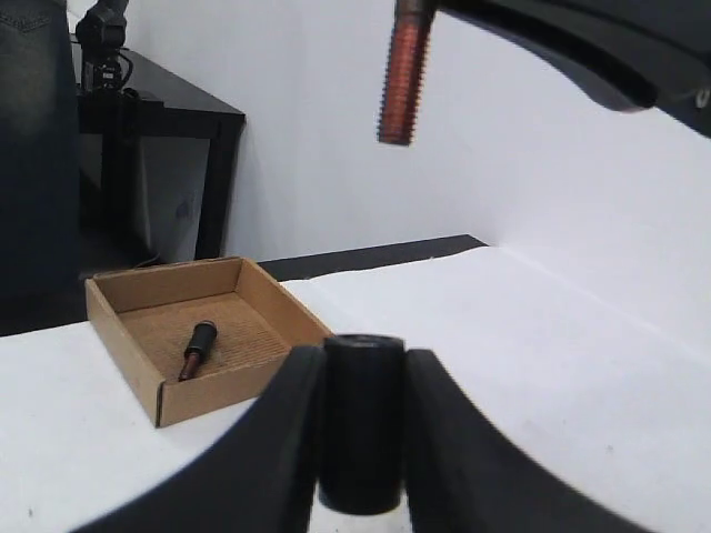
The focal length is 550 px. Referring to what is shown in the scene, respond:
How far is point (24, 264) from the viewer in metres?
1.04

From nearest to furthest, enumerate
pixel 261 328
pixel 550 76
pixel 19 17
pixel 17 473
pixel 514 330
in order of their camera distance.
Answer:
pixel 17 473, pixel 261 328, pixel 514 330, pixel 550 76, pixel 19 17

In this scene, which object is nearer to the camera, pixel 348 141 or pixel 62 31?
pixel 62 31

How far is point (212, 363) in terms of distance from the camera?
1.516 feet

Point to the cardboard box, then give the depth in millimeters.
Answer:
[223,383], 407 millimeters

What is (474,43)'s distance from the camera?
885 mm

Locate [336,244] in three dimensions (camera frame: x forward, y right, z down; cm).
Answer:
(120.7, -4.5, 0.5)

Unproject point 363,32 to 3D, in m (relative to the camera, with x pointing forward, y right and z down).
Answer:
(1.064, 0.014, -0.406)

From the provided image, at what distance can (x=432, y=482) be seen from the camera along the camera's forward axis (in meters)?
0.09

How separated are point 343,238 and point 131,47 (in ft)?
4.23

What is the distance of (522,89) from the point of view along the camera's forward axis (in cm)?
83.3

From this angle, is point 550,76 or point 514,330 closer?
point 514,330

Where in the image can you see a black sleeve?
(361, 445)

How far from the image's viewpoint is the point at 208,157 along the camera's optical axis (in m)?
1.47

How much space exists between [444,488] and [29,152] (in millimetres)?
1076

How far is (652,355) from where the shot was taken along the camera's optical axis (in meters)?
0.65

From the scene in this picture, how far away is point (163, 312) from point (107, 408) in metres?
0.13

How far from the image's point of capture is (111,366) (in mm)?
434

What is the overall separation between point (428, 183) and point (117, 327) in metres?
0.67
